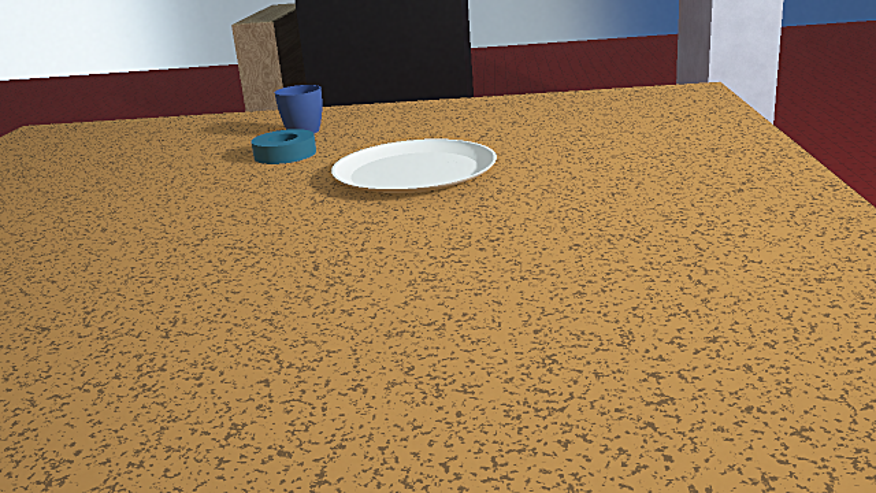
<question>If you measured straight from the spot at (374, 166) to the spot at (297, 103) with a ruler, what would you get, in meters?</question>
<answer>0.176m</answer>
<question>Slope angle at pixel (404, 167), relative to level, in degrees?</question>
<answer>0 deg</answer>
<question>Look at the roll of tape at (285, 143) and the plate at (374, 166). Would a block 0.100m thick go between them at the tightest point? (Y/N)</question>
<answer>N</answer>
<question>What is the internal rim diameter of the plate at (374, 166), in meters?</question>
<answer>0.152m</answer>
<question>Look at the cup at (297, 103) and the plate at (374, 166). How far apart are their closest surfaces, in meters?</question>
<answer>0.136m</answer>
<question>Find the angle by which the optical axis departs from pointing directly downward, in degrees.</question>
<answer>67 deg</answer>
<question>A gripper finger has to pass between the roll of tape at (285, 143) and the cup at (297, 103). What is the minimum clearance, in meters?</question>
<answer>0.036m</answer>
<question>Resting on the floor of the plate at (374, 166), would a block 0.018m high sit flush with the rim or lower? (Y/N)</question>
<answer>N</answer>
